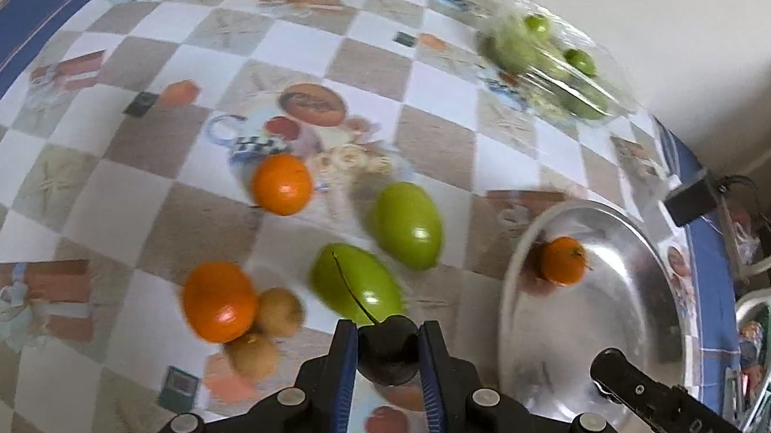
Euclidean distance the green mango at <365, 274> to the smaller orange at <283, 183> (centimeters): 6.8
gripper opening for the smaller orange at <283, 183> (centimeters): 3.5
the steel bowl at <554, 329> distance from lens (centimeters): 23.8
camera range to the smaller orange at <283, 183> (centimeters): 18.8
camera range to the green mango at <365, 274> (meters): 0.180
